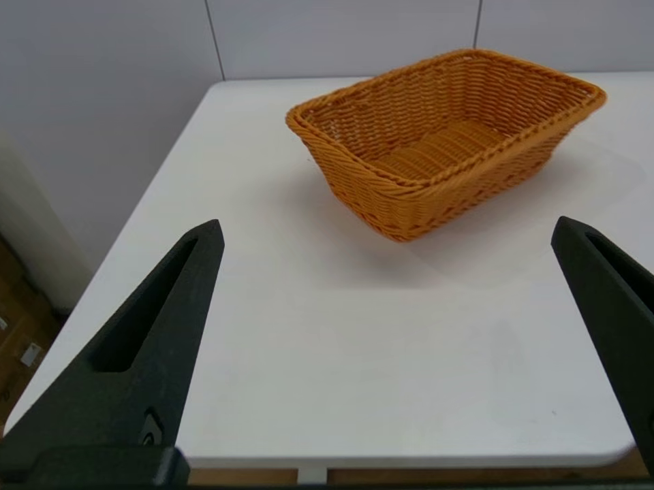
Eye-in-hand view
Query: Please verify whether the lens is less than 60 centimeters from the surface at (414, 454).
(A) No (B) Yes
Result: (B) Yes
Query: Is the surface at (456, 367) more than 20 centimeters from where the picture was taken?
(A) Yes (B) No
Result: (A) Yes
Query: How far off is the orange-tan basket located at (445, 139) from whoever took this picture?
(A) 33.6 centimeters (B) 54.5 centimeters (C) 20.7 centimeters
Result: (B) 54.5 centimeters
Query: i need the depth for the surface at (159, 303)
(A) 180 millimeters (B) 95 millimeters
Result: (B) 95 millimeters
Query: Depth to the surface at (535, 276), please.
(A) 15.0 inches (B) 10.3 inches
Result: (A) 15.0 inches
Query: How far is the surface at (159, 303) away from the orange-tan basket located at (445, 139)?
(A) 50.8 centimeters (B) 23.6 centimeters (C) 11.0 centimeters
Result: (A) 50.8 centimeters
